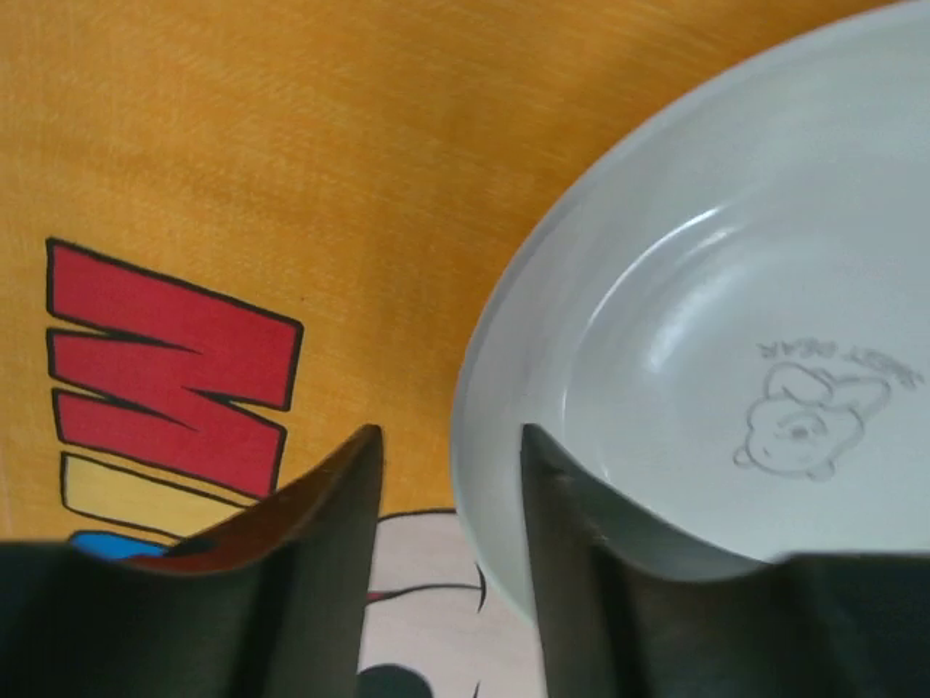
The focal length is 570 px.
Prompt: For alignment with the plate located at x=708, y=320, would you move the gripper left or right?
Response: Right.

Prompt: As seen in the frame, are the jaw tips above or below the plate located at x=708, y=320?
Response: Below.

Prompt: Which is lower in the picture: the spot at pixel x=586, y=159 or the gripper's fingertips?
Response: The gripper's fingertips.

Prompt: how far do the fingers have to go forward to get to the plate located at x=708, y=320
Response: 2.0 centimeters.

